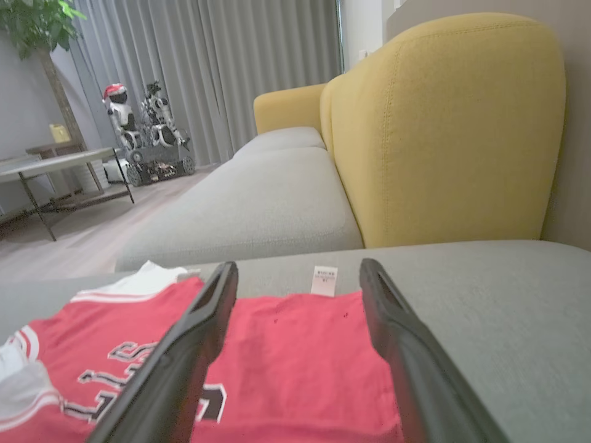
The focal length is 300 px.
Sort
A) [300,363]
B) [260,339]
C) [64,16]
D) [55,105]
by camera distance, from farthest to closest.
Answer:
[55,105]
[64,16]
[260,339]
[300,363]

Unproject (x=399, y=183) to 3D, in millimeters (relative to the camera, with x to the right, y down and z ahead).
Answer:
(176, -63, 520)

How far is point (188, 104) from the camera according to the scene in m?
3.617

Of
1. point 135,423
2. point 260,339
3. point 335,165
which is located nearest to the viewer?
point 135,423

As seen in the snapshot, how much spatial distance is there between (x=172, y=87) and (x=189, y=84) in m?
0.204

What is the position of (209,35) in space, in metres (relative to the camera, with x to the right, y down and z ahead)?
(-0.932, -1.994, 3.391)

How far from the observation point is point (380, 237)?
58.5 cm

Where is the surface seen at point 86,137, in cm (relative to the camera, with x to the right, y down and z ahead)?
(-228.4, -91.7, 334.1)

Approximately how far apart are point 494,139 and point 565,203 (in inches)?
6.92

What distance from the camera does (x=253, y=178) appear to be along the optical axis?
3.278 ft

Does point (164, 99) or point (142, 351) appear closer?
point (142, 351)

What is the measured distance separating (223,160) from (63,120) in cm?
164.2

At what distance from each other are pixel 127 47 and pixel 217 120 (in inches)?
47.04

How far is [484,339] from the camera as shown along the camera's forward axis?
25.2 cm

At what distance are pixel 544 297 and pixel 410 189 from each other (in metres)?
0.262

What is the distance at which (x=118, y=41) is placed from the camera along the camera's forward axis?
340.1cm

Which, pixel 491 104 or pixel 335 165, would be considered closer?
pixel 491 104

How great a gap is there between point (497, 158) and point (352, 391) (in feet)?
1.465

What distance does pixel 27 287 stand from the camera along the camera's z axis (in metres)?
0.494

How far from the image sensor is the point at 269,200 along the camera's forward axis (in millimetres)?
766

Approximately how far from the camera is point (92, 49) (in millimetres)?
3423

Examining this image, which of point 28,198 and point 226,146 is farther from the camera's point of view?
point 226,146

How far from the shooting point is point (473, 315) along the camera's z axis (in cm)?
28.1
